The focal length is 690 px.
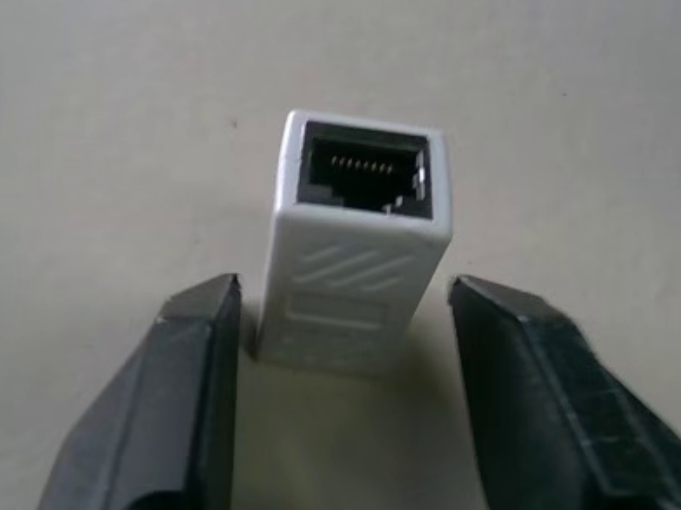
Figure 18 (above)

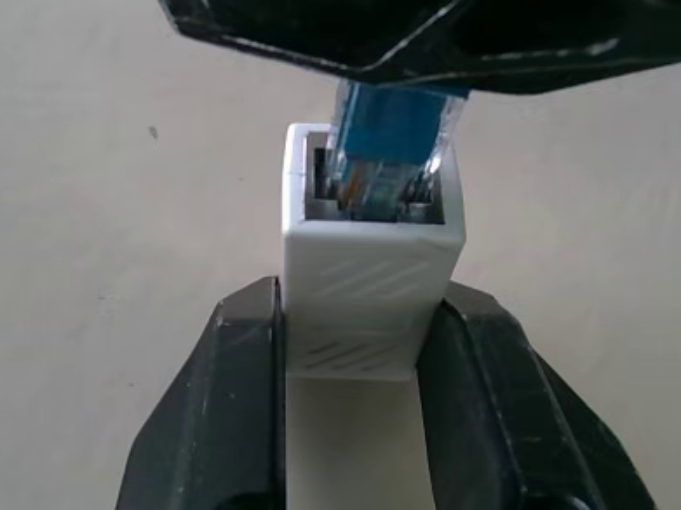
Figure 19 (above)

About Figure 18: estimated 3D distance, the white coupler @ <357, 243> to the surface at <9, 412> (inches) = 2.1
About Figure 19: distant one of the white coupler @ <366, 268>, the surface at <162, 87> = surface at <162, 87>
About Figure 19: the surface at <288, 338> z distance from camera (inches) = 3.7
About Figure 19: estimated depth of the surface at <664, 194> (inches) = 5.1
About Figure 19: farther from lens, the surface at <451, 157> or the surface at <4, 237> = surface at <4, 237>
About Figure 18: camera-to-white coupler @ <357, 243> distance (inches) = 3.4
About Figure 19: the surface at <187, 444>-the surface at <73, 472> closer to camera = surface at <187, 444>
